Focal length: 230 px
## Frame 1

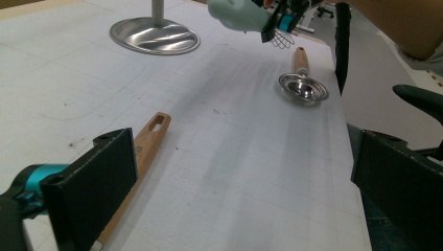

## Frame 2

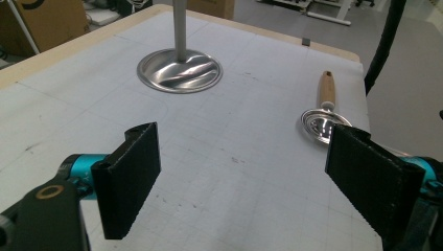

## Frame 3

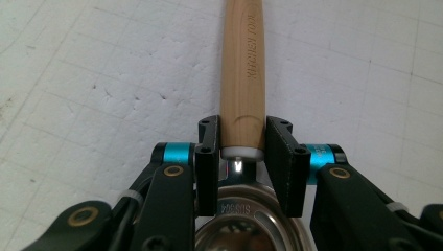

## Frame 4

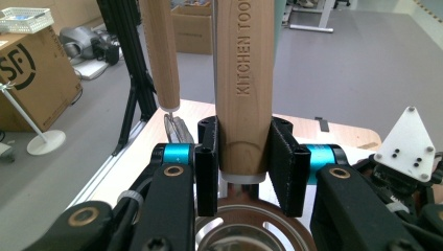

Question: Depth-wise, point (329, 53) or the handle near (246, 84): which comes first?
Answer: Point (329, 53) and the handle near (246, 84) differ in depth, and the closer of them is the handle near (246, 84).

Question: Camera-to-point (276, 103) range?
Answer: Point (276, 103) appears at a camera distance of 158.9 cm.

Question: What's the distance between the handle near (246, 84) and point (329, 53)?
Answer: The segment joining the handle near (246, 84) and point (329, 53) has a length of 237.0 cm.

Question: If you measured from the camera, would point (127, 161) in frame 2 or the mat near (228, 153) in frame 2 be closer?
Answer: Between point (127, 161) in frame 2 and the mat near (228, 153) in frame 2, the lens is nearest to point (127, 161) in frame 2.

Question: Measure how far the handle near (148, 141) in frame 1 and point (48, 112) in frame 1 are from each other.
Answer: The distance of the handle near (148, 141) in frame 1 from point (48, 112) in frame 1 is about 11.2 cm.

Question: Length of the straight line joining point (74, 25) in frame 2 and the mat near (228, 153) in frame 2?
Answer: The straight-line distance between point (74, 25) in frame 2 and the mat near (228, 153) in frame 2 is 188.3 cm.

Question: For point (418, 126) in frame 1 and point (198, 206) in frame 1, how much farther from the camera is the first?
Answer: The range offset of point (418, 126) in frame 1 beyond point (198, 206) in frame 1 is 133.1 cm.

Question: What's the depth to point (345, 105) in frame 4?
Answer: By my estimate, point (345, 105) in frame 4 is 155.7 cm from the camera.

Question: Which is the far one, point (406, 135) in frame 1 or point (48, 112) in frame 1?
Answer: Between point (406, 135) in frame 1 and point (48, 112) in frame 1, the more distant from the lens is point (406, 135) in frame 1.

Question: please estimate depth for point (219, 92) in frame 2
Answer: The estimated depth of point (219, 92) in frame 2 from the camera is 36.7 cm.

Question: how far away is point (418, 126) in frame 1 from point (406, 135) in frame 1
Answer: The 3D distance between point (406, 135) in frame 1 and point (418, 126) in frame 1 comes to 19.1 cm.

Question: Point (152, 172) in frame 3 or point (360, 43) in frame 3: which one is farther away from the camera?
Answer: When point (152, 172) in frame 3 and point (360, 43) in frame 3 are compared by camera distance, the farther is point (360, 43) in frame 3.

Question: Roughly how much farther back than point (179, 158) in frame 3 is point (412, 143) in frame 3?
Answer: The distance from the camera to point (412, 143) in frame 3 exceeds that to point (179, 158) in frame 3 by 4.1 cm.

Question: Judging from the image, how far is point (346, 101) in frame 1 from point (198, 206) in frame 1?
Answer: Going straight from point (346, 101) in frame 1 to point (198, 206) in frame 1 covers 168.6 cm.

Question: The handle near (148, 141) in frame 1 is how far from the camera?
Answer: The handle near (148, 141) in frame 1 has a depth from the camera of 19.0 cm.

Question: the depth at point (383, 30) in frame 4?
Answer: By my estimate, point (383, 30) in frame 4 is 253.3 cm from the camera.

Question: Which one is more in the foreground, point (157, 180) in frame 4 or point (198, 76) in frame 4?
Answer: Between point (157, 180) in frame 4 and point (198, 76) in frame 4, the lens is nearest to point (157, 180) in frame 4.

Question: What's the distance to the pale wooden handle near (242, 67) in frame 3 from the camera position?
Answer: The distance between the lens and the pale wooden handle near (242, 67) in frame 3 is 9.5 cm.

